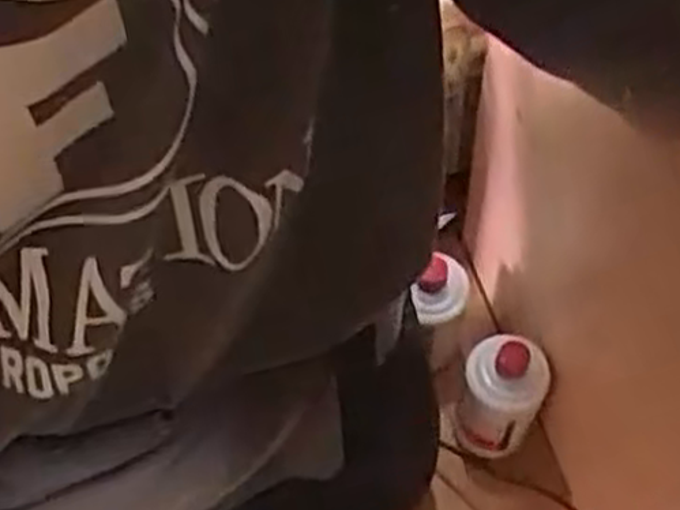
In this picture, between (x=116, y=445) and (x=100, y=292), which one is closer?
(x=100, y=292)

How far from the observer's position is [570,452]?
83.9 centimetres

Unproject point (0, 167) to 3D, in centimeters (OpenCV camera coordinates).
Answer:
(-9.6, -2.5, 28.9)

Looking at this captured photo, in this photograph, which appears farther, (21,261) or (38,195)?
(21,261)

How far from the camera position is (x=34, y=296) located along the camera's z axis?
0.362 meters

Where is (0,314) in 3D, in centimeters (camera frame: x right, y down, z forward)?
(-12.3, 2.1, 36.7)

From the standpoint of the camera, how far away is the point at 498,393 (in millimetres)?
892

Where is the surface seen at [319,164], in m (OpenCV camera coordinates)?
(-0.007, -0.033, 0.374)

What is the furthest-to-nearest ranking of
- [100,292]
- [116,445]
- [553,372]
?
[553,372] > [116,445] > [100,292]

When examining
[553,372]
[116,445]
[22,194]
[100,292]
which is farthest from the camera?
[553,372]

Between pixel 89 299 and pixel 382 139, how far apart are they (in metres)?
0.116

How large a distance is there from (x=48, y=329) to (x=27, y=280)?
2.0 centimetres

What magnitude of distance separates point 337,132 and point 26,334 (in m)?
0.135

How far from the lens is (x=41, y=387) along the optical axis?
0.380 meters

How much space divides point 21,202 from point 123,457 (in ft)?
0.716

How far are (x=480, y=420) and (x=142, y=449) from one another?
52.2 centimetres

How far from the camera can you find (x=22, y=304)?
1.197ft

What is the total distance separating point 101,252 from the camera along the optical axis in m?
0.338

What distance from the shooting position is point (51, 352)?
1.210ft

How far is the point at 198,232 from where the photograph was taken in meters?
0.370

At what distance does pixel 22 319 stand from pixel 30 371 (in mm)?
22

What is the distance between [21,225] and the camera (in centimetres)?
31.8
